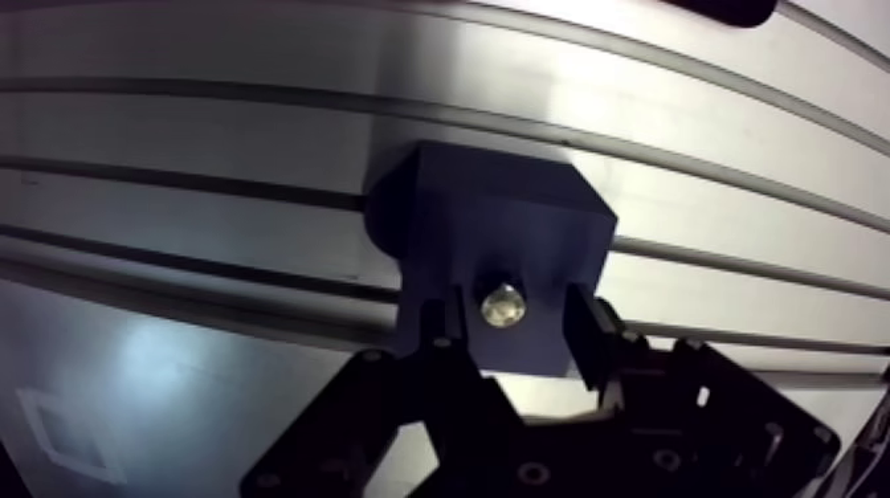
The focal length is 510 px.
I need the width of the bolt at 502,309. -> Around 1.6 centimeters
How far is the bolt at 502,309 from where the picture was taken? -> Around 18.0 centimeters
